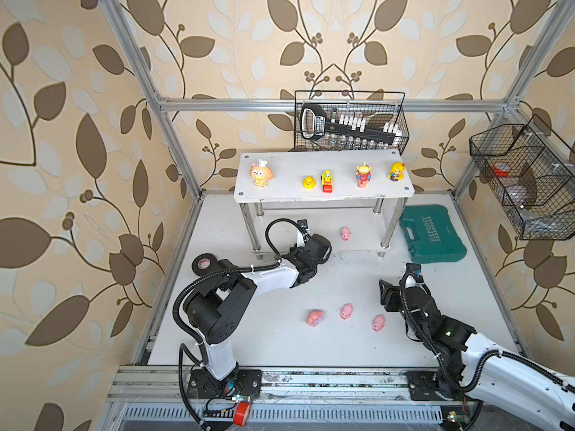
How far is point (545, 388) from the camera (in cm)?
45.9
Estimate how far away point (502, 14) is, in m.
0.749
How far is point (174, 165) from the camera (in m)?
1.097
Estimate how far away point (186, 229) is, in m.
1.156
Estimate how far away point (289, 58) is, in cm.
83.0
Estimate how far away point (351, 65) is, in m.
0.844
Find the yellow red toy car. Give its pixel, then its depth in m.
(326, 177), 0.750 m
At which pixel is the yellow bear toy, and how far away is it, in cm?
(396, 173), 76.0 cm
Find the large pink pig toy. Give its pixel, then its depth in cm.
(315, 317), 82.8 cm
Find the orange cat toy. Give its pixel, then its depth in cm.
(260, 174), 72.5 cm
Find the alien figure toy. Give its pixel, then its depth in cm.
(363, 174), 71.9 cm
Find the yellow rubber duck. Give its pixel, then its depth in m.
(309, 182), 0.739 m
